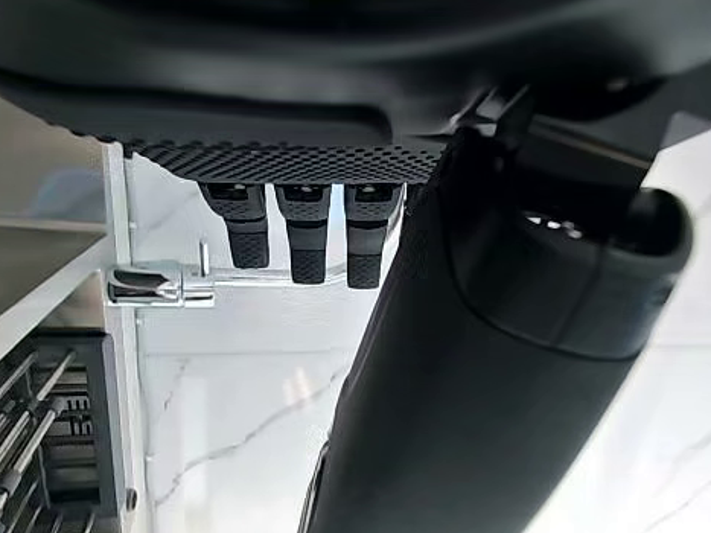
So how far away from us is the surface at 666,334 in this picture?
I'd say 70.2 cm.

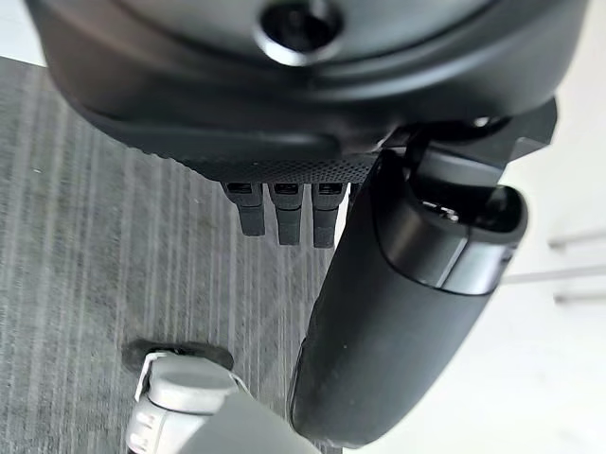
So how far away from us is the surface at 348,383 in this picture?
I'd say 7.0 cm.

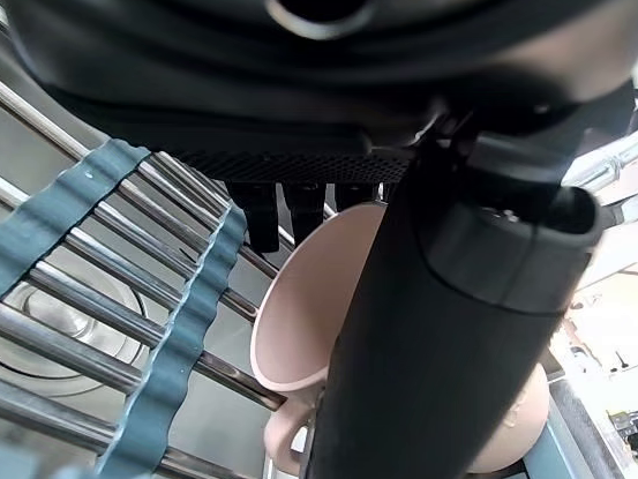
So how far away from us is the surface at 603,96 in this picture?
I'd say 5.1 cm.

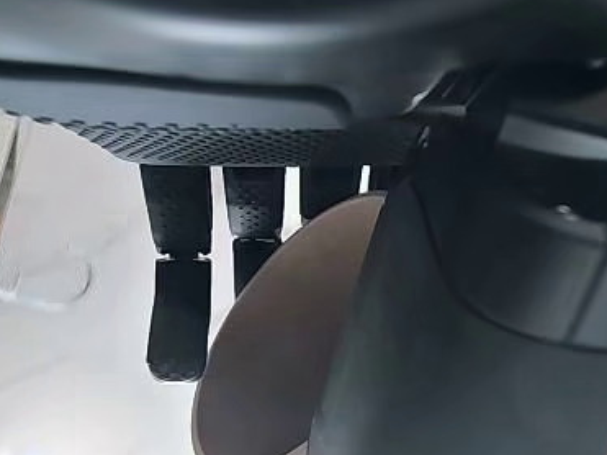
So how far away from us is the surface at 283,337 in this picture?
I'd say 14.8 cm.

